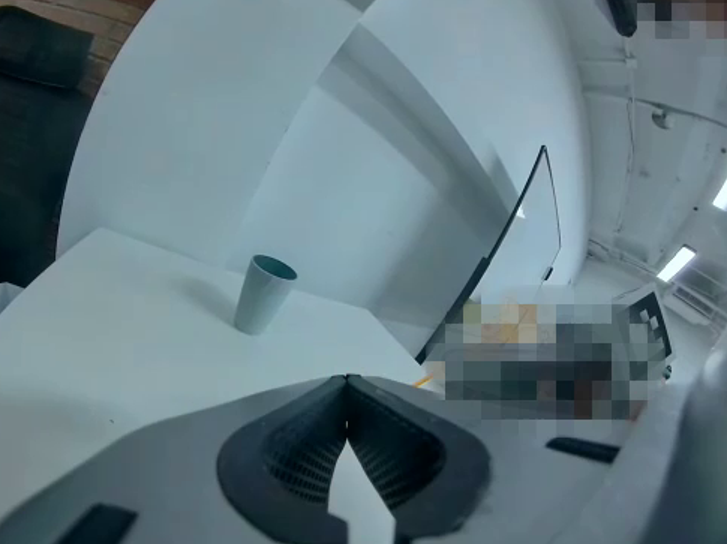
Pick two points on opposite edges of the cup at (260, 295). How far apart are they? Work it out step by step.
True size ≈ 6.4 cm
Edge pixels: (242, 287), (280, 305)
Size in pixels = √((280 − 242)² + (305 − 287)²) = 42 px
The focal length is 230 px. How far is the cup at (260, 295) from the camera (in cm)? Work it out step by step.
Depth = focal length × true size / size in pixels = 230 × 6.4 / 42 = 35.0 cm
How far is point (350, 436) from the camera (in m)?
0.10
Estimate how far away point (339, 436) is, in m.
0.10
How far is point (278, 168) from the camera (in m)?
0.62
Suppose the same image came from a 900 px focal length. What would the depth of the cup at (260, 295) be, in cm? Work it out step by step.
Depth = focal length × true size / size in pixels = 900 × 6.4 / 42 = 137.1 cm
